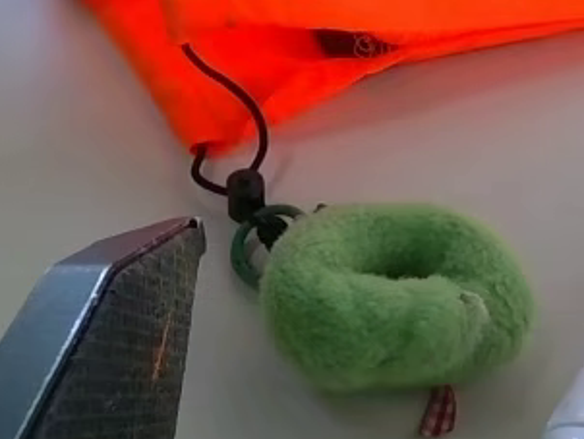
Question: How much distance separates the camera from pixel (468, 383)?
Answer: Around 0.177 meters.

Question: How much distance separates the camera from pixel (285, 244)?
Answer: Around 0.172 meters.

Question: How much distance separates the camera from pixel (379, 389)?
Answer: Around 0.176 meters.

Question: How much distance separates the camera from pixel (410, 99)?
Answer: Around 0.264 meters.

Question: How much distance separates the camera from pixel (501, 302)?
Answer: Around 0.165 meters.

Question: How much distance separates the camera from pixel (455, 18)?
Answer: Around 0.261 meters.

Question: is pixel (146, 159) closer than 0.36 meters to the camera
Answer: Yes.

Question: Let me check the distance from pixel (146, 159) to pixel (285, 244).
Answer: Around 0.078 meters.

